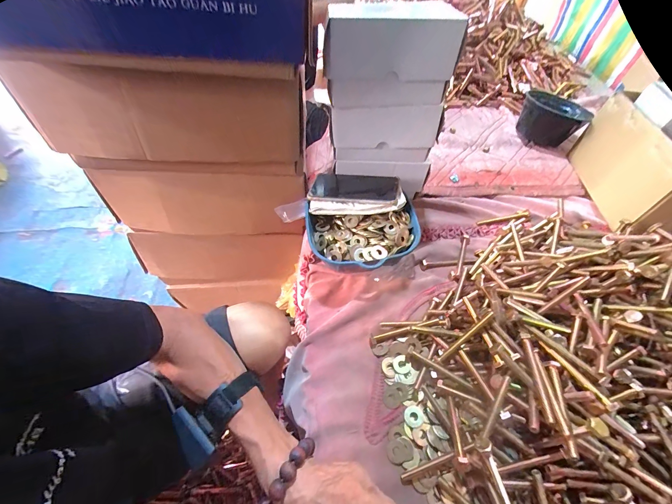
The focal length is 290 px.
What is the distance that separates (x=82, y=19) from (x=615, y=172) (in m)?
0.865

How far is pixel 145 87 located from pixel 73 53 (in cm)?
7.1

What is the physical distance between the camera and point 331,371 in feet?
1.359

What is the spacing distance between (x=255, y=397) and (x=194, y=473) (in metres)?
0.501

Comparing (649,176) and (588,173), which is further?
(588,173)

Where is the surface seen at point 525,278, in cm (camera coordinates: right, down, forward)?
(30.1, 4.2, 45.7)

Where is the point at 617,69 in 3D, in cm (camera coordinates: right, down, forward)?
(91.5, -59.3, 93.6)

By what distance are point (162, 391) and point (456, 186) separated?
651mm

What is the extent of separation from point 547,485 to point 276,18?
0.647 m

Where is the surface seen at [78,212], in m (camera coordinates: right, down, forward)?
(-1.004, -0.155, 1.123)

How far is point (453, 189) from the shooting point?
63.9 centimetres

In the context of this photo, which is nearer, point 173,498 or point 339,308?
point 339,308

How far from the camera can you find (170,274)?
714 mm

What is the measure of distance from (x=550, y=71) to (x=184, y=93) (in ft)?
3.658

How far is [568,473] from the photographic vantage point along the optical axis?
1.045ft

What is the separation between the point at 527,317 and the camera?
1.247 feet

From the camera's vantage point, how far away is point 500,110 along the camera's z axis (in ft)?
2.701

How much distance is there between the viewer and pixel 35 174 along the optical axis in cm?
120.2

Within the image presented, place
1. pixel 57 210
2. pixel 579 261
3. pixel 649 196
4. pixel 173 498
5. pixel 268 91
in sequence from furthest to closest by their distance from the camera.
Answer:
pixel 57 210
pixel 173 498
pixel 649 196
pixel 579 261
pixel 268 91

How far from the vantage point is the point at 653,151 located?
501 mm

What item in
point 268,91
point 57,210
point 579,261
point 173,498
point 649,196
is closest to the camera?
point 268,91

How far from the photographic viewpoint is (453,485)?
1.103ft
